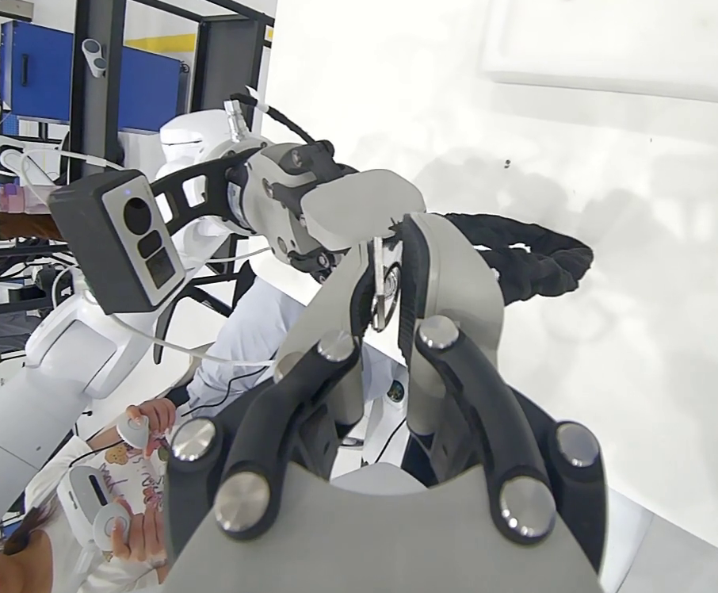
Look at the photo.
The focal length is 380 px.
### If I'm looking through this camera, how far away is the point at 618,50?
26.9 cm

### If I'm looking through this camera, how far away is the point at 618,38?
26.7 cm

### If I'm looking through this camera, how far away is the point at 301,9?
55.7 cm

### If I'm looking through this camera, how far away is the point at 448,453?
8.8 cm

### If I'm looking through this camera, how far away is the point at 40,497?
73.7 cm

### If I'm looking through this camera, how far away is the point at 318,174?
19.7 cm

